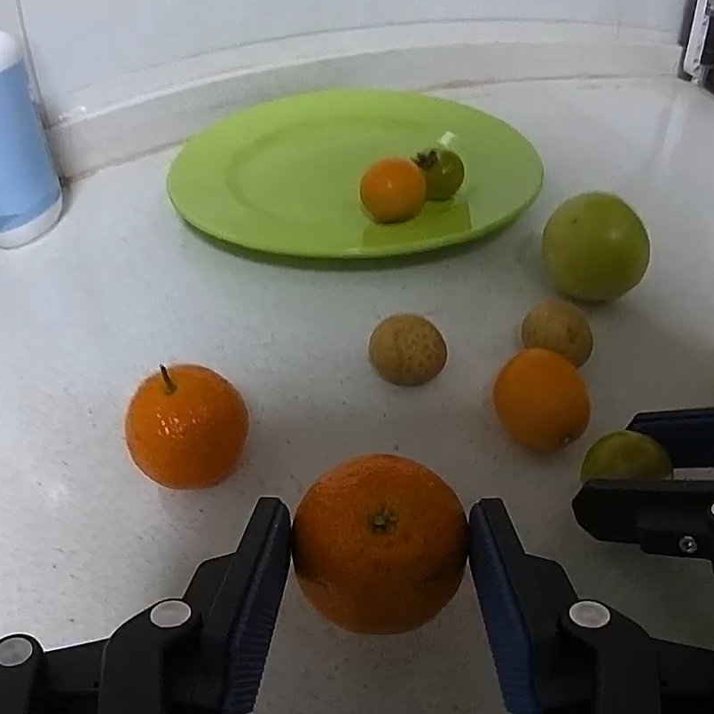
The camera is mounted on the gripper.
Q1. Suppose the lens is sharp at the distance of the small orange fruit near (382, 529). Is the brown speckled fruit near (407, 345) blurry from being in front of the focus or behind the focus?
A1. behind the focus

Q2. To make the brown speckled fruit near (407, 345) as far from the camera as the small orange fruit near (382, 529), which way would the brown speckled fruit near (407, 345) need to move, away from the camera or toward the camera?
A2. toward the camera

